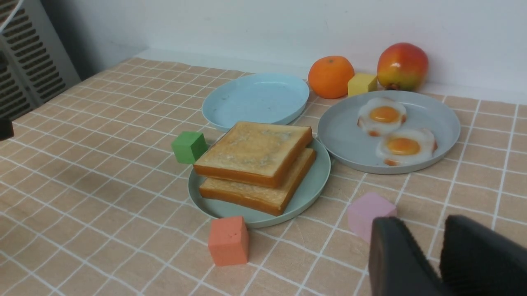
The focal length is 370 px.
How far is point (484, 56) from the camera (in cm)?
55.6
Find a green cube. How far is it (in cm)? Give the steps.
Pixel: (189, 144)
Endpoints: (174, 152), (205, 141)
Size in pixels = sqrt((205 - 174)**2 + (152 - 141)**2) = 33 px
Real size ~ 4.8 cm
Distance = focal length * real size / size in pixels = 370 * 4.8 / 33 = 53.8 cm
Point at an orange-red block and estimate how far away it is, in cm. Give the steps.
Pixel: (229, 234)
Endpoints: (225, 217), (230, 265)
Size in pixels = sqrt((230 - 225)**2 + (265 - 217)**2) = 48 px
Real size ~ 4.9 cm
Distance = focal length * real size / size in pixels = 370 * 4.9 / 48 = 37.8 cm
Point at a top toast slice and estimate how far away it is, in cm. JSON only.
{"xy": [249, 158], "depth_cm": 45.5}
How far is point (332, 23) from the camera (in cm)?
65.2
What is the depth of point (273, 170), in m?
0.426
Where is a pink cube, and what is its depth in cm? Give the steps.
Pixel: (370, 206)
Endpoints: (352, 231), (384, 198)
Size in pixels = sqrt((384 - 352)**2 + (231 - 198)**2) = 46 px
Real size ~ 4.8 cm
Distance = focal length * real size / size in pixels = 370 * 4.8 / 46 = 38.6 cm
